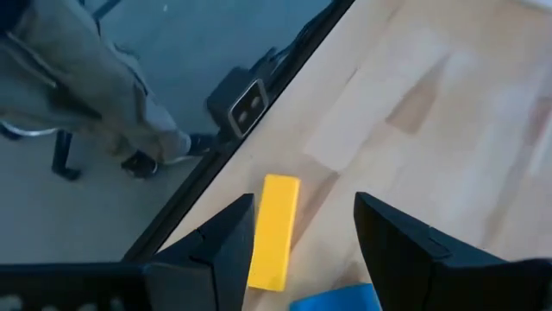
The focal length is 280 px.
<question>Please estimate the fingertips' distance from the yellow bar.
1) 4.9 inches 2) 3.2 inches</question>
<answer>1) 4.9 inches</answer>
